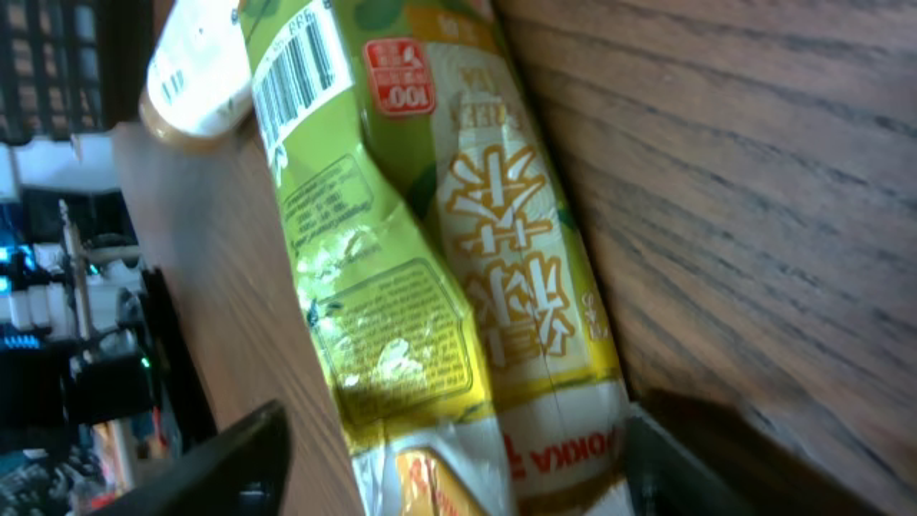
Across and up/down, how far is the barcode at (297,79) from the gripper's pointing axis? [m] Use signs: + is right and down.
-0.033, -0.064
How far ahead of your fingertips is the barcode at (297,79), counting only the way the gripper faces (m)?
0.031
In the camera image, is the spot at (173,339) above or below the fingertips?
above
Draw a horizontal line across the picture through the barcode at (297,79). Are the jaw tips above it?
no
